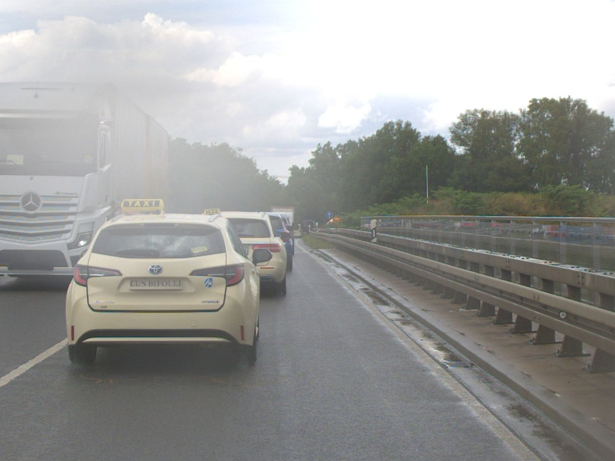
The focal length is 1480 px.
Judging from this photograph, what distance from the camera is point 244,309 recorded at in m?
12.9

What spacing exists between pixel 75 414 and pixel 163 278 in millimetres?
2304

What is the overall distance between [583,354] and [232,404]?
3348 millimetres

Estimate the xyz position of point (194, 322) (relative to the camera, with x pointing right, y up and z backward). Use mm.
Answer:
(-973, -791, -12804)

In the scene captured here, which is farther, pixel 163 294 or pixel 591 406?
pixel 163 294

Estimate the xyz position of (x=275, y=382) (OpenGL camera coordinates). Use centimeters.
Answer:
(-27, -129, -1263)

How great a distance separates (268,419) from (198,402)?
103cm

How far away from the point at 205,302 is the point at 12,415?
108 inches

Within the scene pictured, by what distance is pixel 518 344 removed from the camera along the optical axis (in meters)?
15.3

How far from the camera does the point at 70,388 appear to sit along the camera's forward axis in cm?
1224

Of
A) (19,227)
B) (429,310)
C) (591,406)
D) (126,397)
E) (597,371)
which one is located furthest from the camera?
(19,227)

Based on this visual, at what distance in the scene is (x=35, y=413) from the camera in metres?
10.6

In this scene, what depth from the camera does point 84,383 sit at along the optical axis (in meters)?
13.0

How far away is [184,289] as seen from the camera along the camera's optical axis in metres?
12.9

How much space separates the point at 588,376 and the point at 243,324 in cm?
297

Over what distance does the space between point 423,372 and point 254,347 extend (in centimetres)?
163

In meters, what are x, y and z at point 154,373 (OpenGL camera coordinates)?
(-1.36, -1.27, -13.21)

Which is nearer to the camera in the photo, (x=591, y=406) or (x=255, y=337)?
(x=591, y=406)

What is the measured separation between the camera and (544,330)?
16422mm

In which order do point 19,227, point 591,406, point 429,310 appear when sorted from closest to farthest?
point 591,406, point 429,310, point 19,227

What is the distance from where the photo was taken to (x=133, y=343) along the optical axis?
1274 centimetres

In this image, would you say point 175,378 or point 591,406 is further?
point 175,378

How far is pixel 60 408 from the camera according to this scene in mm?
10984
